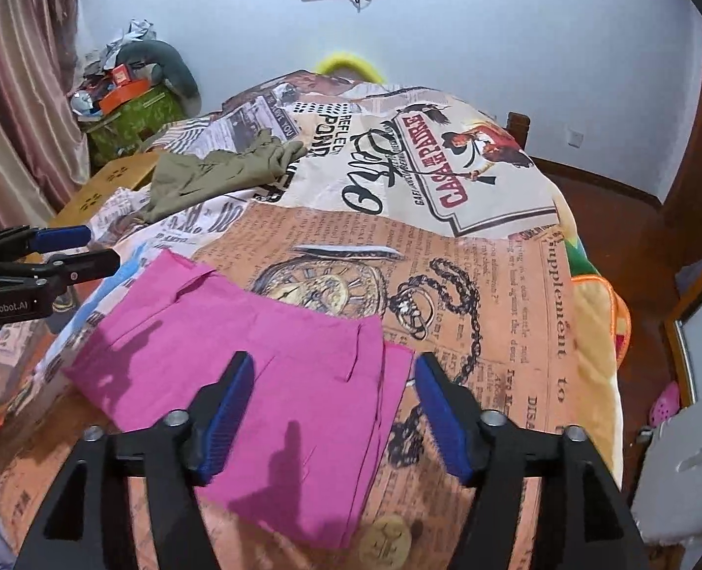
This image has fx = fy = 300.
Q: Which object lies further away from the lens, the spot at pixel (120,193) or the spot at pixel (84,347)?
A: The spot at pixel (120,193)
Q: What distance separates the spot at pixel (151,73) from the spot at pixel (76,341)? Give it in millimetres.
A: About 1625 mm
Q: How far off is the spot at pixel (148,96) from whoever took this picture? Give it in millimetres.
A: About 1090 mm
Q: Let me know the depth of the spot at pixel (76,341). Give it in millimetres.
A: About 201 mm
Q: The spot at pixel (180,328) — depth? Give it in millimetres.
A: About 212 mm
Q: please estimate depth for the spot at pixel (151,73)
Give it in millimetres.
A: About 1031 mm
Q: Please estimate how far the spot at pixel (180,328) lies from the spot at pixel (84,347). Give it in millimetres.
A: About 104 mm
